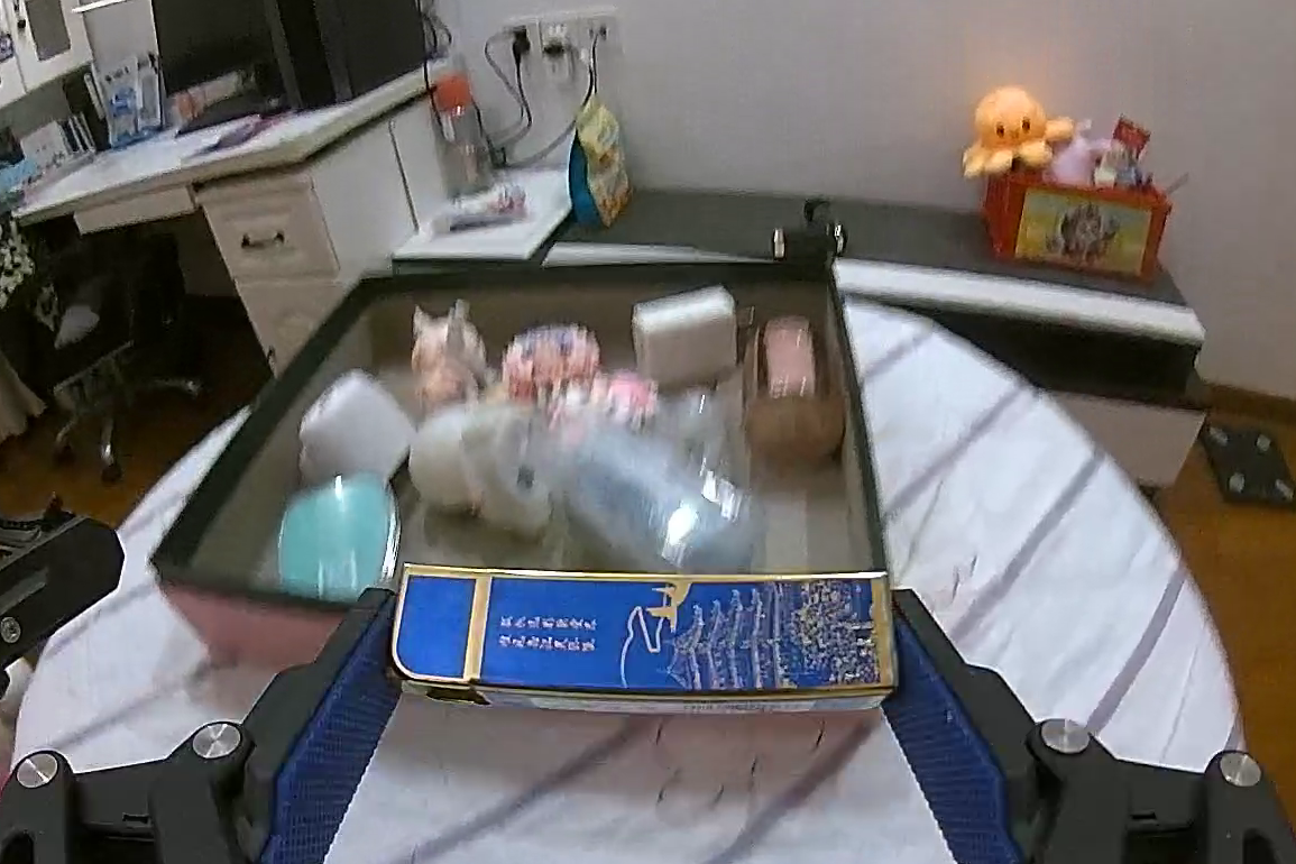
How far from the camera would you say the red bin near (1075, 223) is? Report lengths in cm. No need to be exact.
98 cm
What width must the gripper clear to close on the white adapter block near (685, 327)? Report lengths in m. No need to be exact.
0.05 m
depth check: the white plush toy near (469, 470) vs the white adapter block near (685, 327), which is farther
the white adapter block
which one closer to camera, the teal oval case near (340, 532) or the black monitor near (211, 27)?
the teal oval case
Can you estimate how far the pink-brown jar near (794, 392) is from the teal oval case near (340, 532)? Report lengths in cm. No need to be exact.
19 cm
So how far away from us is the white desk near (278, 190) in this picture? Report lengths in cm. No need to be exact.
102 cm
